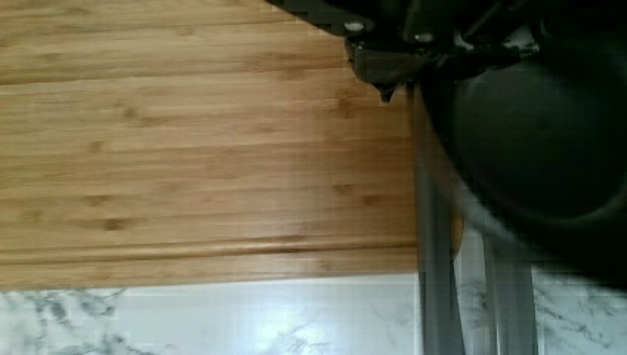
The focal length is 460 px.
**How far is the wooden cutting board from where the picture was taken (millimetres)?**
295 mm

